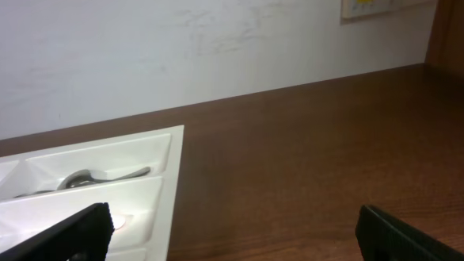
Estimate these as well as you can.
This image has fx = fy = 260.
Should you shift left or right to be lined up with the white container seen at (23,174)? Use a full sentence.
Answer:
For alignment with the white container seen at (23,174), the direction of travel is left.
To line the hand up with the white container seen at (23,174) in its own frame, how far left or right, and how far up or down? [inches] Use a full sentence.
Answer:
It's 12.9 inches to the left and 6.6 inches down in the gripper's frame.
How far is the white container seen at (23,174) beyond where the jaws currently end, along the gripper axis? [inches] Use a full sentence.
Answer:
The along-axis distance from the fingertips to the white container seen at (23,174) works out to 10.0 inches.
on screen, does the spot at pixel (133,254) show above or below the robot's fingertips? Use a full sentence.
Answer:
In the image, the spot at pixel (133,254) is below the robot's fingertips.
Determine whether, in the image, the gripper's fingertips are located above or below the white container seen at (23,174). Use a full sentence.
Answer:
The gripper's fingertips appear below the white container seen at (23,174) in the image.
